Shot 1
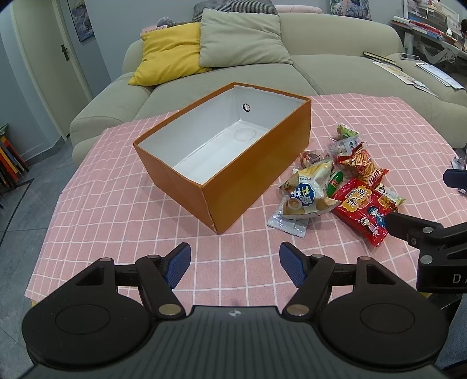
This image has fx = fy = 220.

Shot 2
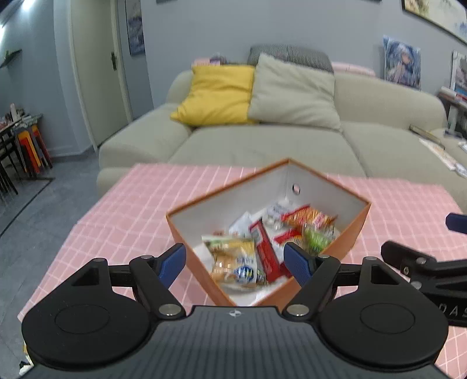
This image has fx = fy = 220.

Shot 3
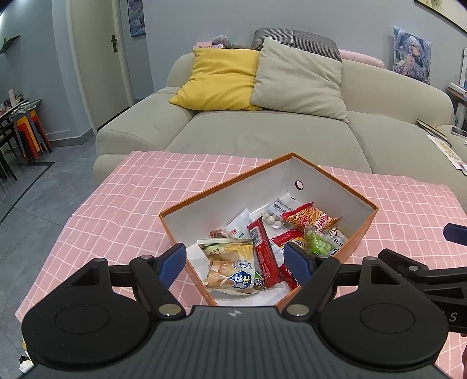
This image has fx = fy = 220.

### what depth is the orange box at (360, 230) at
Approx. 29.0 centimetres.

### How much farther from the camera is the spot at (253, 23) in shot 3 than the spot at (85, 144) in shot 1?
29.3 centimetres.

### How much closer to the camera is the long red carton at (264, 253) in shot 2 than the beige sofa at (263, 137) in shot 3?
36.9 centimetres.

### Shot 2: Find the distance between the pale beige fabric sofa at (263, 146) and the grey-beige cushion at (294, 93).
Approx. 36.7 centimetres.

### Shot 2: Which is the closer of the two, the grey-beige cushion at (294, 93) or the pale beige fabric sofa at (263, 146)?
The pale beige fabric sofa.

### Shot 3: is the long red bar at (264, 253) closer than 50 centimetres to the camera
Yep.

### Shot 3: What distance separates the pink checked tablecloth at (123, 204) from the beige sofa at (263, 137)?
Approx. 49.7 centimetres.

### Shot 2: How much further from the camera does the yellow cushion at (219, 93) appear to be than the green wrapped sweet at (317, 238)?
Approx. 64.6 centimetres.

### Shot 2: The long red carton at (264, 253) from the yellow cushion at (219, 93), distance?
Approx. 87.9 centimetres.

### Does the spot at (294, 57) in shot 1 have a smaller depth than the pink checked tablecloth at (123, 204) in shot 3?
Nope.

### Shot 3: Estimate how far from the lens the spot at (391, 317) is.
Approx. 4.6 centimetres.

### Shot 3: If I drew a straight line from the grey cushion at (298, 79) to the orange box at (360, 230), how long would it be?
Approx. 80.7 centimetres.

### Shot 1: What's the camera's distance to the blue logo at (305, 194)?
Approx. 29.7 centimetres.

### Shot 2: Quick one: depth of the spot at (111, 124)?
Approx. 228.8 centimetres.

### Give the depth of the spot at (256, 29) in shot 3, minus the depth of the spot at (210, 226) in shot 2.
62.9 centimetres.

